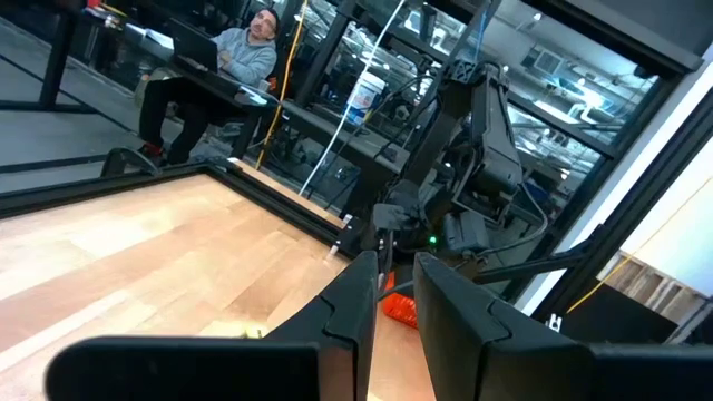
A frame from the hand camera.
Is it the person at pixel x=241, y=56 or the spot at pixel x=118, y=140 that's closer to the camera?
the person at pixel x=241, y=56
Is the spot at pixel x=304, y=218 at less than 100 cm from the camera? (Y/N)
Y
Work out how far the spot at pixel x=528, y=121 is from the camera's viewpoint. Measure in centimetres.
361.0 cm
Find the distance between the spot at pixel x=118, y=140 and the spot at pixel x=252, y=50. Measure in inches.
49.5 in
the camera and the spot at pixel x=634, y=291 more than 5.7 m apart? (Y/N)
N
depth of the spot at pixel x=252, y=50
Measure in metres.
2.367 m
